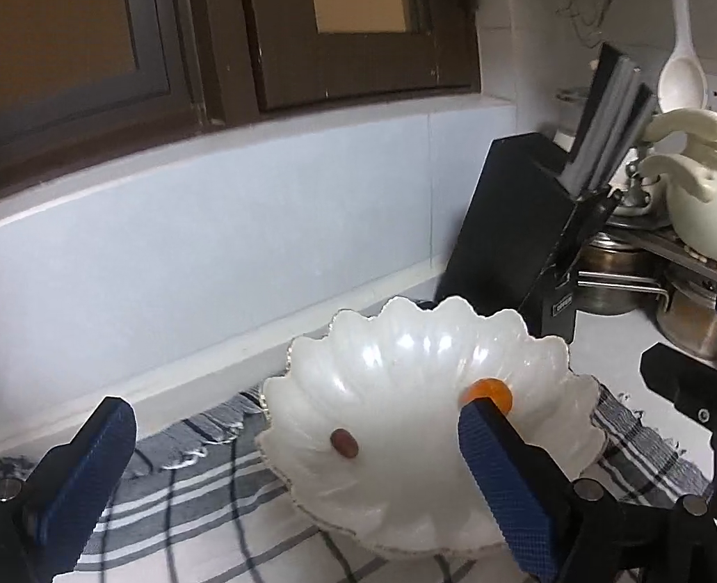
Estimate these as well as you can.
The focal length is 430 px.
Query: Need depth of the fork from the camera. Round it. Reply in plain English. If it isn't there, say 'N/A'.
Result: N/A
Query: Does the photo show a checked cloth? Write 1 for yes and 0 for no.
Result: 1
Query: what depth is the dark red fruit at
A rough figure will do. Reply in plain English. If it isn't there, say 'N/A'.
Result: The distance from the camera to the dark red fruit is 352 millimeters.
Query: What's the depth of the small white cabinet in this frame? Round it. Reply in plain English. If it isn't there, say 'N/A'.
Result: N/A
